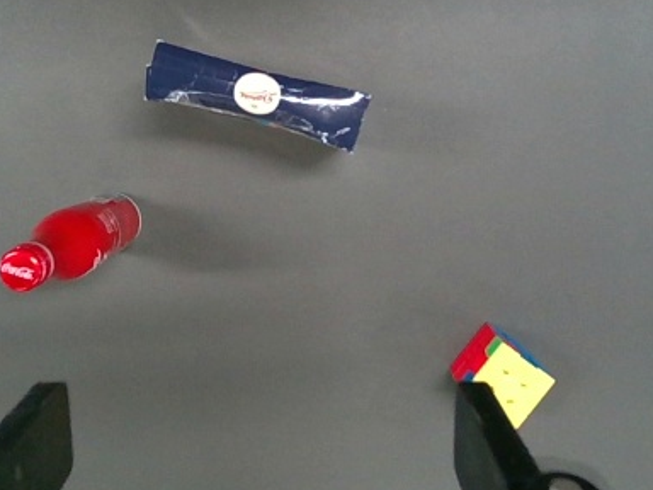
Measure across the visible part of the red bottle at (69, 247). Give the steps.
Real size ≈ 4.9 cm
Edge pixels: (58, 212), (79, 275)
Size in the image = √((79 - 58)² + (275 - 212)²) = 66 px
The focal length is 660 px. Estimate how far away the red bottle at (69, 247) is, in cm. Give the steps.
Depth = focal length · real size / size in the image = 660 · 4.9 / 66 = 49.0 cm
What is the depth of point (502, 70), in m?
0.574
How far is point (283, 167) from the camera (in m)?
0.585
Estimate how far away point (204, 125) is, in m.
0.583
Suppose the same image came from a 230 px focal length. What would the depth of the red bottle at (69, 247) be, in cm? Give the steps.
Depth = focal length · real size / size in the image = 230 · 4.9 / 66 = 17.1 cm
